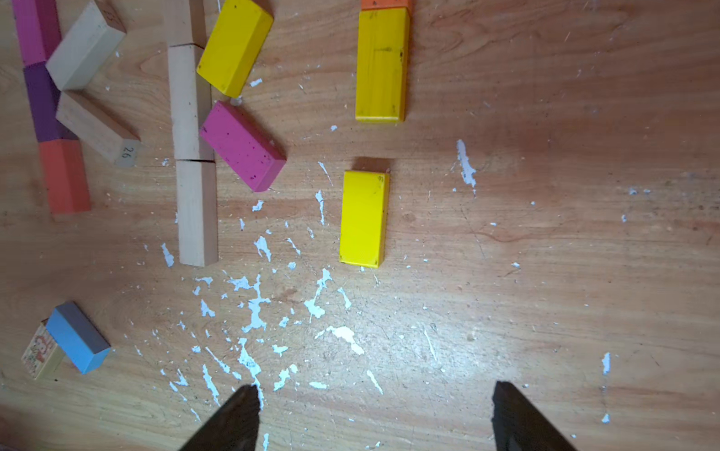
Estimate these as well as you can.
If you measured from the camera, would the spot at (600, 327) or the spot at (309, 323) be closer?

spot at (600, 327)

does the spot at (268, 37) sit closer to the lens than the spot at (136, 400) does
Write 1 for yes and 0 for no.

1

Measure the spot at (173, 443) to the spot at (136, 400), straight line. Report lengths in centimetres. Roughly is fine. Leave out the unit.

5

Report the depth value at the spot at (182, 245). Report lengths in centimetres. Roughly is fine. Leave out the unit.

25

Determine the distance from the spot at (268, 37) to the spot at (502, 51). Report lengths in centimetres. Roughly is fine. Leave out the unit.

16

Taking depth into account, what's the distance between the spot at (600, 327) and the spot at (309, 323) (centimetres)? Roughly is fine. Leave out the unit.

20

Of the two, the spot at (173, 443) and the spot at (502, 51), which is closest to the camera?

spot at (502, 51)

